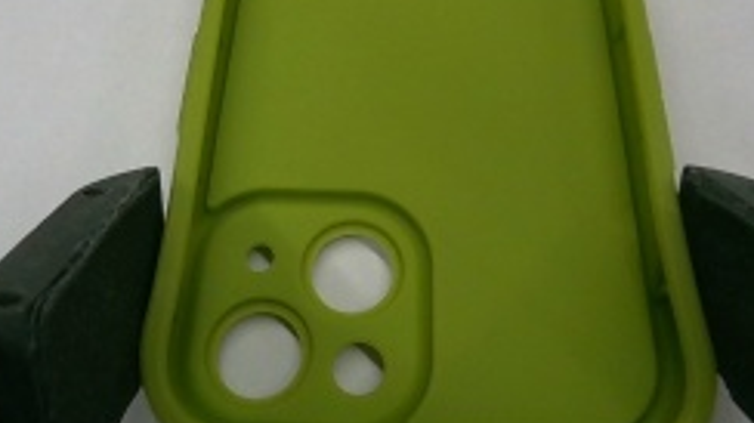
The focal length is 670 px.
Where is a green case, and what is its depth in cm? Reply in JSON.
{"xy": [421, 121], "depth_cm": 10.4}
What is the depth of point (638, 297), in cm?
9.1
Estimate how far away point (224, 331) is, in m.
0.089
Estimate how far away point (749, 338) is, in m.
0.078
